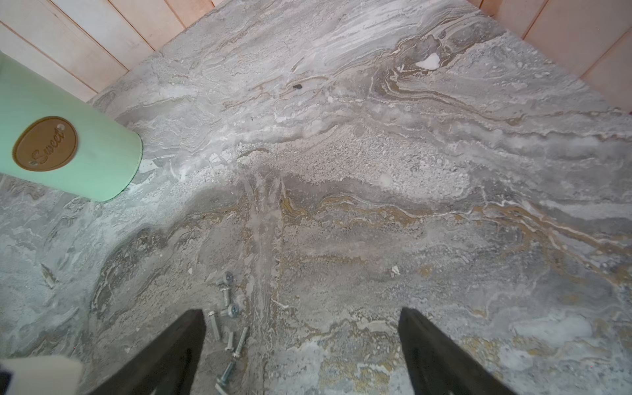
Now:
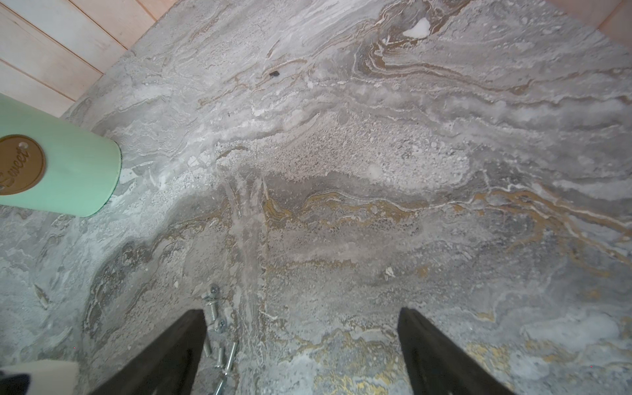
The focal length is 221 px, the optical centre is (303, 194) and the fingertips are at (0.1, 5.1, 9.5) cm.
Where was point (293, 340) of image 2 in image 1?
[302, 328]
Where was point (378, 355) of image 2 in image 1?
[381, 344]
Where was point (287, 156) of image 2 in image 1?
[305, 160]
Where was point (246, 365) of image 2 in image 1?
[256, 350]
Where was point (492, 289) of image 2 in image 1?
[486, 289]
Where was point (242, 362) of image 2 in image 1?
[251, 346]
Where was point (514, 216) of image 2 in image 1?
[506, 228]
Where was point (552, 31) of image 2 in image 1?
[542, 75]
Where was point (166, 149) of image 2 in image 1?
[188, 144]
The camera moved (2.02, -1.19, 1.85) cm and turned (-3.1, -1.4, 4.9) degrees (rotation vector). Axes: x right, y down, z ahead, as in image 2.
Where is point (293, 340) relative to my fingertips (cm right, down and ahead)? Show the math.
Same point in image 1: (302, 328)
Lens distortion: small
With the camera's turn undone = (302, 328) rotated by (3.1, 1.4, -4.9) degrees = (318, 312)
Shift in y = 312 − 340 = -28 px
Pixels from centre = 312 − 194 = 118 px
Depth = (focal length × move down − pixels from centre × move ahead) ÷ shift = (221 × (-1.19) − 118 × 1.85) ÷ (-28) = (-262.99 − 218.3) ÷ (-28) = -481.29 ÷ (-28) = 17.2 cm
Right of the camera ≈ -0.8 cm
Down from the camera ≈ 10.6 cm
From the fingertips = (right, down, depth) − fingertips = (-0.8, 10.6, 17.2) − (0.1, 5.1, 9.5) = (-0.9, 5.5, 7.7) cm
Between the fingers? no
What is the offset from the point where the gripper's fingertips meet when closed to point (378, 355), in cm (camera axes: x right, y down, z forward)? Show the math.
Same point in image 1: (381, 344)
Lens distortion: small
With the camera's turn undone = (381, 344) rotated by (3.1, 1.4, -4.9) degrees = (396, 321)
Shift in y = 321 − 355 = -34 px
Pixels from centre = 321 − 194 = 127 px
Depth = (focal length × move down − pixels from centre × move ahead) ÷ shift = (221 × (-1.19) − 127 × 1.85) ÷ (-34) = (-262.99 − 234.95) ÷ (-34) = -497.94 ÷ (-34) = 14.6 cm
Right of the camera ≈ 5.0 cm
Down from the camera ≈ 9.9 cm
From the fingertips = (right, down, depth) − fingertips = (5.0, 9.9, 14.6) − (0.1, 5.1, 9.5) = (4.9, 4.8, 5.1) cm
Between the fingers? no
